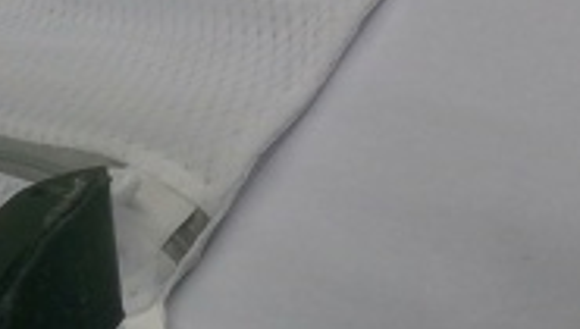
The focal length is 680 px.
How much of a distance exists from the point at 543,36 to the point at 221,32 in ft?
0.393

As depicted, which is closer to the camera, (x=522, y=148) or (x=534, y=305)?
(x=534, y=305)

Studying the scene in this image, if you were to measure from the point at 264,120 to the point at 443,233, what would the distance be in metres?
0.075

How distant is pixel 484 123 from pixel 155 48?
0.133m

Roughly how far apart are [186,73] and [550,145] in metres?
0.131

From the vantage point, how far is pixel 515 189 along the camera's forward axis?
0.181 metres

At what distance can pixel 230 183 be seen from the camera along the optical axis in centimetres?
20.5

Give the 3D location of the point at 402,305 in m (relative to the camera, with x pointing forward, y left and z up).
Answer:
(0.164, -0.028, -0.034)

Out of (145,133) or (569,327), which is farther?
(145,133)

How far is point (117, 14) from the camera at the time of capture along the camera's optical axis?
0.297m

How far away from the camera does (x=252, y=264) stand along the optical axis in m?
0.184

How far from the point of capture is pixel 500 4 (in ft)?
0.803

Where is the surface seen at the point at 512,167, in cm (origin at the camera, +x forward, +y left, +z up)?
(18.7, -6.2, -0.1)

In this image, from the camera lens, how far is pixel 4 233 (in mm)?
82

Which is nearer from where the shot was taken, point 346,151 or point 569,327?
point 569,327

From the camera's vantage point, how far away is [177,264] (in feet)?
0.614

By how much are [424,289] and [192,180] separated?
0.080 meters

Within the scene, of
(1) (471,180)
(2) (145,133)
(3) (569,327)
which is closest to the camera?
(3) (569,327)

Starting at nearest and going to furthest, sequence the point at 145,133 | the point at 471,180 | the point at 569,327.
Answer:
the point at 569,327 → the point at 471,180 → the point at 145,133

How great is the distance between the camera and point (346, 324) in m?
0.164

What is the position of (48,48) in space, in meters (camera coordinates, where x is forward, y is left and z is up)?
(0.288, 0.098, 0.047)

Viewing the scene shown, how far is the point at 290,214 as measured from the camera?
19.4cm
